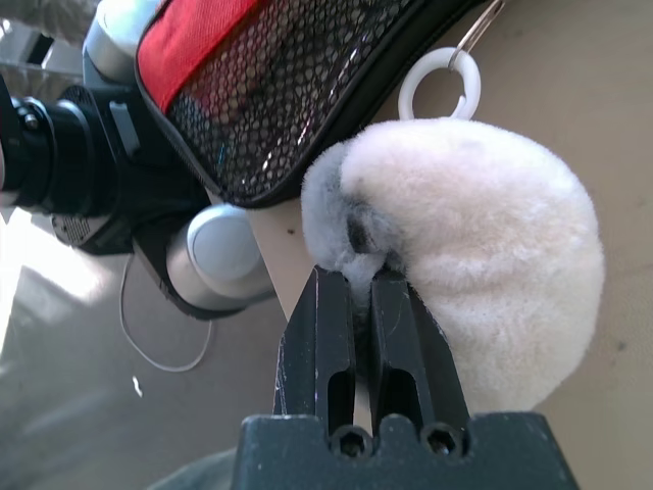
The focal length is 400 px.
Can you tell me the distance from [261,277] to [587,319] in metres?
0.277

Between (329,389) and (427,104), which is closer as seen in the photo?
(329,389)

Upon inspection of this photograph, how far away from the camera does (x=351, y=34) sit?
12.4 cm

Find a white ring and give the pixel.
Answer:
(442, 81)

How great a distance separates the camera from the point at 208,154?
0.155 meters

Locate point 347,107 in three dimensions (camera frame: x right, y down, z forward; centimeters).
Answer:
(0.8, -4.4, 12.7)

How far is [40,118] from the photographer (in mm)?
249

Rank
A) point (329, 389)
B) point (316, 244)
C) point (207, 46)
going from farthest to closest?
point (207, 46) → point (316, 244) → point (329, 389)

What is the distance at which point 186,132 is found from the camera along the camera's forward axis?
15.9cm

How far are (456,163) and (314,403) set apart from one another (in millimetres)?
59

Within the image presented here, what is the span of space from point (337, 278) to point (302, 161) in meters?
0.050

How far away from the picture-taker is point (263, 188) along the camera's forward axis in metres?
0.144

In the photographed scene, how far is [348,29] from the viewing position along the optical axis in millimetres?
125

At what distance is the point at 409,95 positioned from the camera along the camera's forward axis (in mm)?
128

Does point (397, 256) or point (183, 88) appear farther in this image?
point (183, 88)

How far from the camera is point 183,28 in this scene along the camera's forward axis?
0.155 m

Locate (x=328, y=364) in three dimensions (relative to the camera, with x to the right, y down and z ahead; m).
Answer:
(0.001, 0.023, 0.077)
